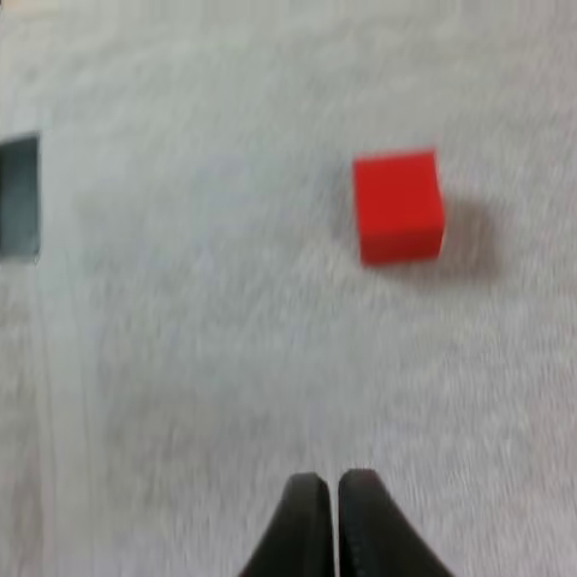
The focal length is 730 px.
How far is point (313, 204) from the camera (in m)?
0.382
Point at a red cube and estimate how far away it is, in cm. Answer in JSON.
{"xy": [400, 213], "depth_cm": 33.3}
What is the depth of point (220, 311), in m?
0.369
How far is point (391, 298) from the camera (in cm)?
36.0
